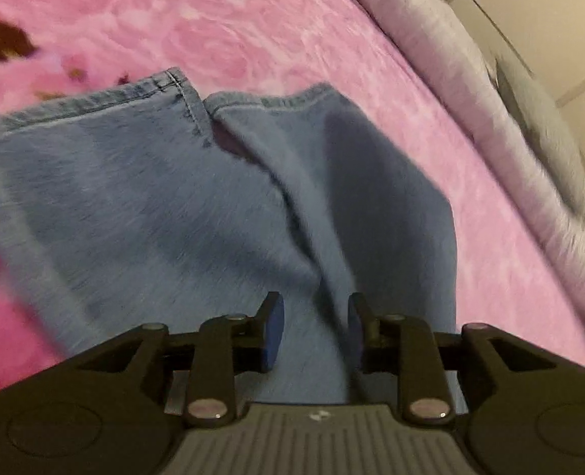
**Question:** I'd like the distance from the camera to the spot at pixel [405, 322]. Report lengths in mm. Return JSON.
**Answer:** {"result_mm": 99}

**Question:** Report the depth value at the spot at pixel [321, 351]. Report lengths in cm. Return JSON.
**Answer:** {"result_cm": 20.3}

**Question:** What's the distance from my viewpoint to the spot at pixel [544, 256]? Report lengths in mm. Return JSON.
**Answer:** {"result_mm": 777}

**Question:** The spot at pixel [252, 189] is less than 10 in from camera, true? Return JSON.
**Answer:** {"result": true}

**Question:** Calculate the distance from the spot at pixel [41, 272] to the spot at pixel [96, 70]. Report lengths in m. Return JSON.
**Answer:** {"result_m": 0.127}

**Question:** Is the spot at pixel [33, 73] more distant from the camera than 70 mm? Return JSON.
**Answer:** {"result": true}

